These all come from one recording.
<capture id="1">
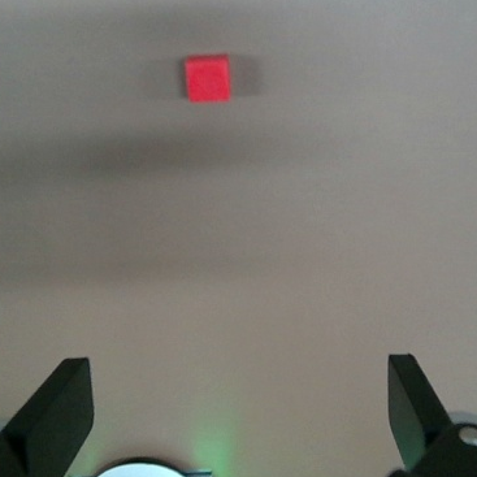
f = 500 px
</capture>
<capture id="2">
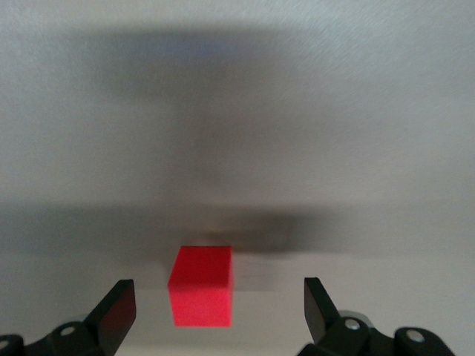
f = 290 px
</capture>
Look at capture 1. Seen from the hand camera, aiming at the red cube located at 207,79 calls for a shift up.
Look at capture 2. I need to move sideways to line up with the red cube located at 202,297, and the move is 0.01 m to the left.
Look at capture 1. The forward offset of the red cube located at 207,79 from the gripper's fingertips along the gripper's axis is 0.28 m.
